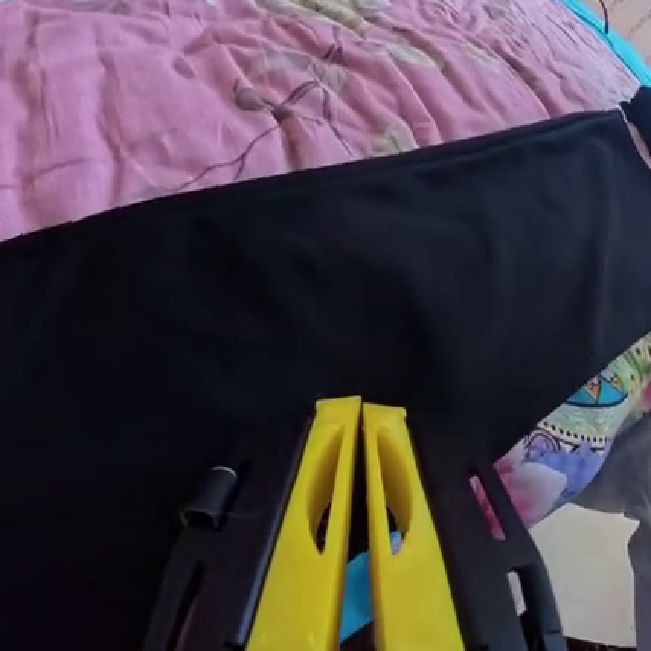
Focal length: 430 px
depth of point <464, 631>: 5.5 centimeters
lens-to-point <183, 110> distance: 21.5 centimeters
true distance point <464, 631> to point <381, 314>: 14.1 centimeters
